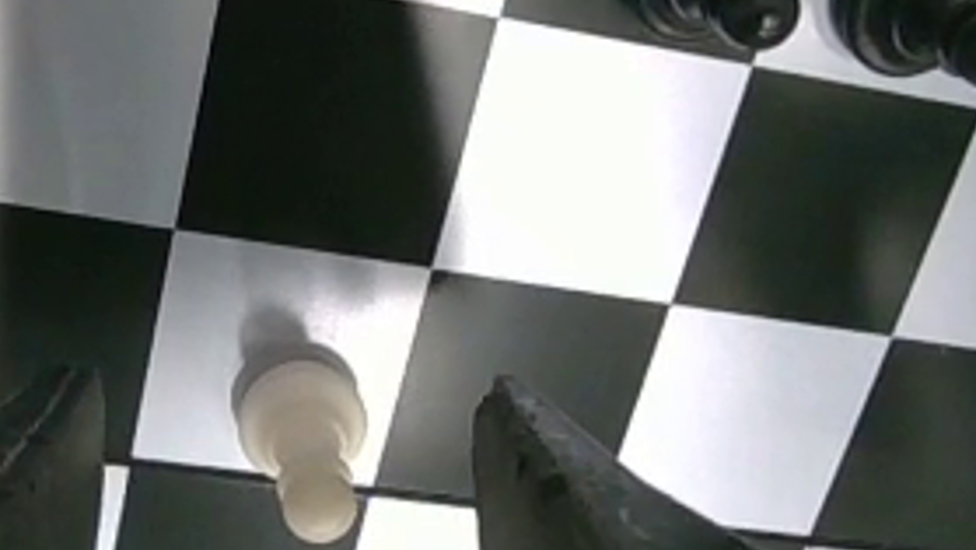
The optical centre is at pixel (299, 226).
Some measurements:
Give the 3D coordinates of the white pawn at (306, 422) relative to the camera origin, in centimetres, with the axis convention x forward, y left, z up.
(16.3, -0.1, -2.3)
